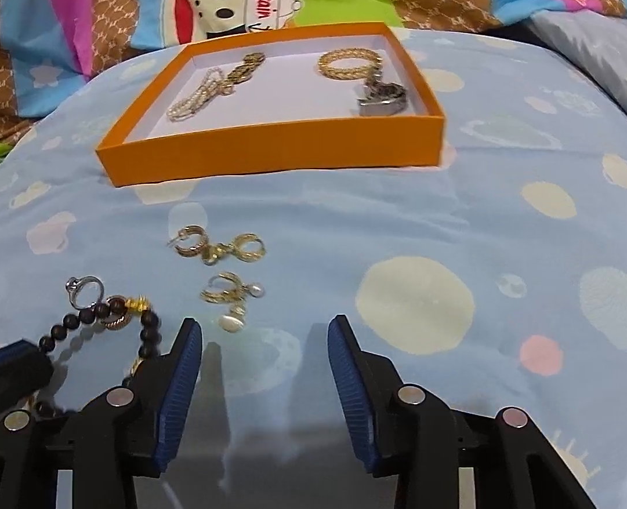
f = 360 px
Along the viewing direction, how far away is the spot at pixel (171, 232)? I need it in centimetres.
It's about 18 cm away.
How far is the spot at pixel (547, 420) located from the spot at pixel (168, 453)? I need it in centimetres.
I get 13 cm.
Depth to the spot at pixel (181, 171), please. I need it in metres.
Approximately 0.20 m.
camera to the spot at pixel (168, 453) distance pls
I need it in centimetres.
7 cm, roughly.
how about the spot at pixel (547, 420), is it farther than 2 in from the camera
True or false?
True
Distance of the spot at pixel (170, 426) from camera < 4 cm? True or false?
False
